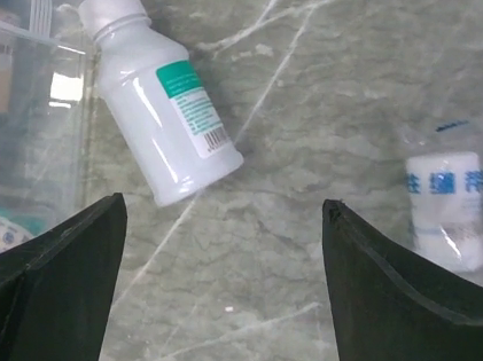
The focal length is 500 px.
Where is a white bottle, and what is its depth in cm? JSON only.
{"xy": [147, 83], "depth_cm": 21.5}
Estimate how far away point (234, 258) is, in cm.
26.1
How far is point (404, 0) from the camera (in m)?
0.247
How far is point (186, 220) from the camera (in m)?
0.262
